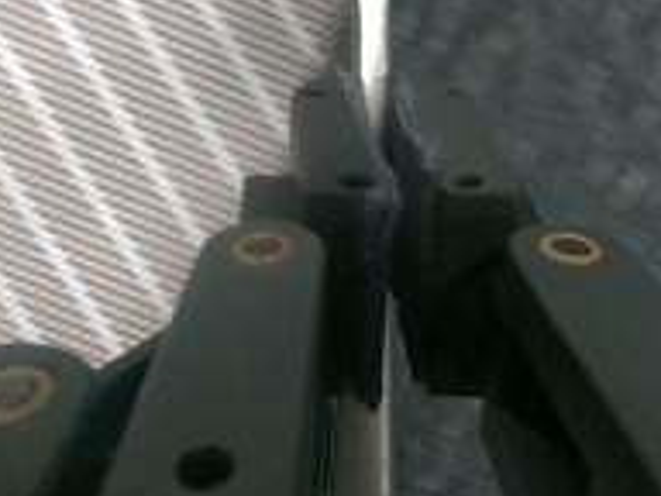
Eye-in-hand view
- the surface at x=222, y=359 distance from lens: 64 millimeters
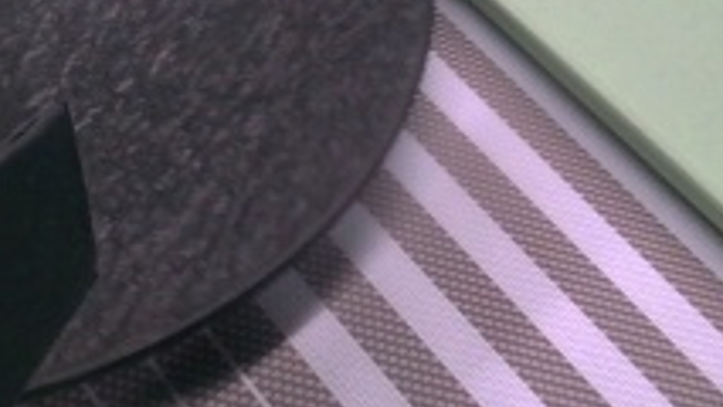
- the surface at x=283, y=391 distance from lens: 157 millimeters
